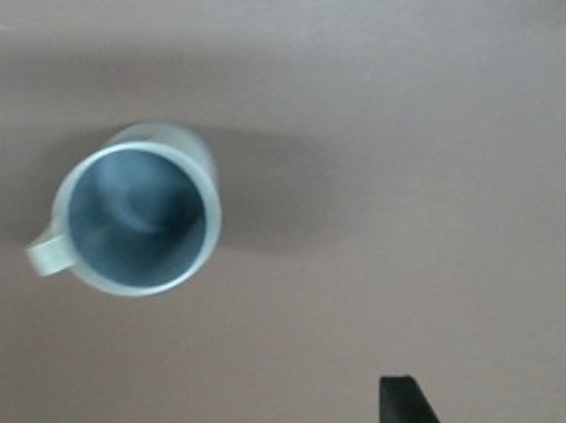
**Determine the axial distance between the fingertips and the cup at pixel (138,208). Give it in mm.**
275 millimetres

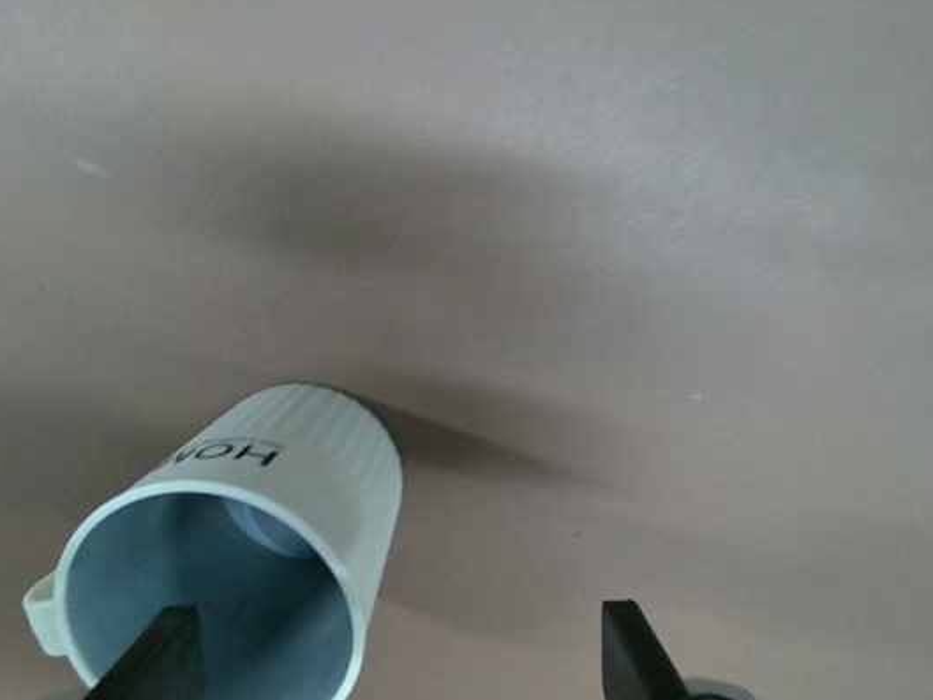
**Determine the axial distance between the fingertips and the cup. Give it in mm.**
101 millimetres

